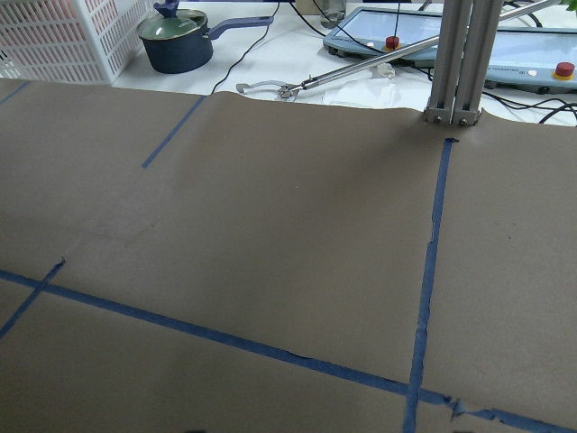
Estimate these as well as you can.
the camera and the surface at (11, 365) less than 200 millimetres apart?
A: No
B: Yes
A
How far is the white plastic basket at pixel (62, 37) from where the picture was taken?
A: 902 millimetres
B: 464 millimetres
A
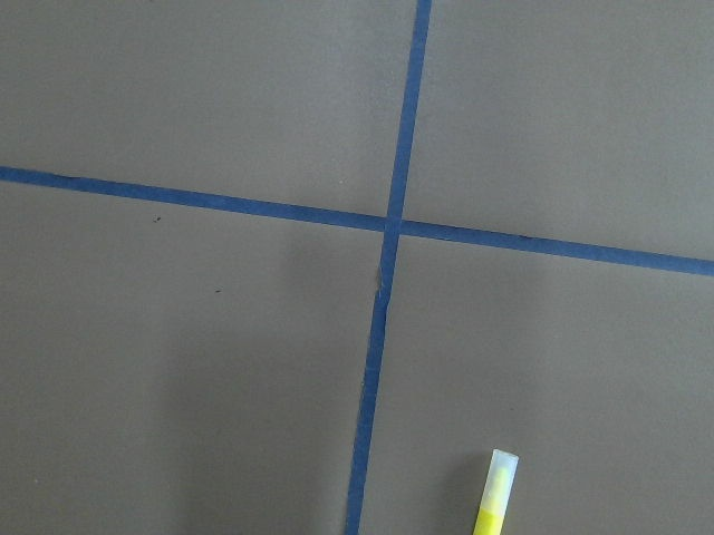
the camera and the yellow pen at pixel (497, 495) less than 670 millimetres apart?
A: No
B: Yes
B
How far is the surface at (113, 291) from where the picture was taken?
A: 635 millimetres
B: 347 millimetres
B
